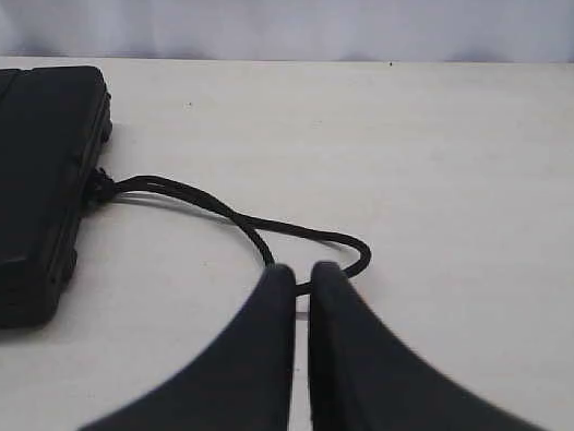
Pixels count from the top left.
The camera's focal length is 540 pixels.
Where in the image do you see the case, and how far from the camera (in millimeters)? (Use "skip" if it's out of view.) column 2, row 177, 352 millimetres
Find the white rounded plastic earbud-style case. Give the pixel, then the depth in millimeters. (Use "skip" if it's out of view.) skip
